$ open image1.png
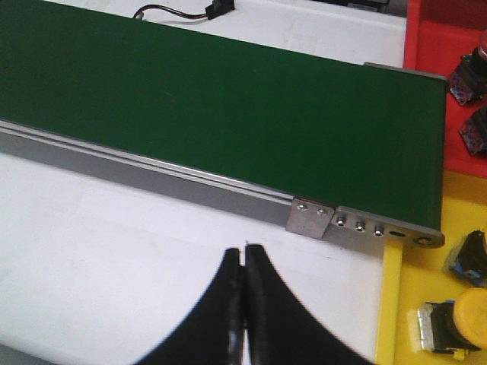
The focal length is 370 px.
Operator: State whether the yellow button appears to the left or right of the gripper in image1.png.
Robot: Right.
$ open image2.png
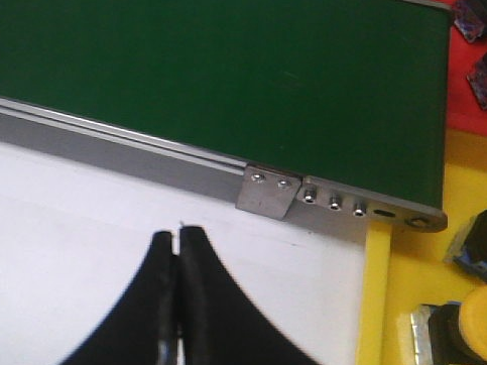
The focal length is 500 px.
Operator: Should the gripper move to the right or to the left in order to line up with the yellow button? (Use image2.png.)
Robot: Right.
